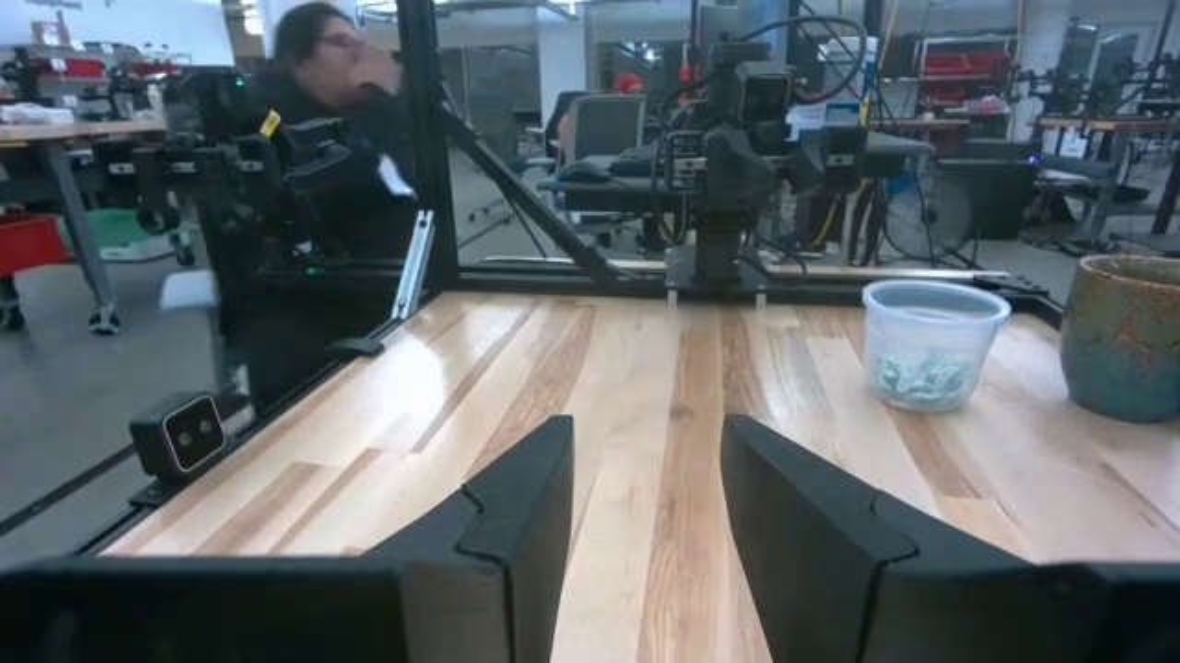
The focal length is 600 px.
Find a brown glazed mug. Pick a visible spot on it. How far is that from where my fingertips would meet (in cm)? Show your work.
Where the fingertips would meet: at (648, 436), depth ≈ 10.9 cm
Brown glazed mug: at (1125, 336), depth ≈ 43.9 cm
Forward = object depth − fingertip depth = 43.9 − 10.9 = 33.0 cm
Right of the fingertips ≈ 38.6 cm
Down from the fingertips ≈ -1.7 cm
Straight-line distance = √(forward² + right² + down²) = √(33.0² + 38.6² + (-1.7)²) = 50.8 cm
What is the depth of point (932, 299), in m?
0.512
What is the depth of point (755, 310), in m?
0.724
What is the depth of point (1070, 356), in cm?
48.8
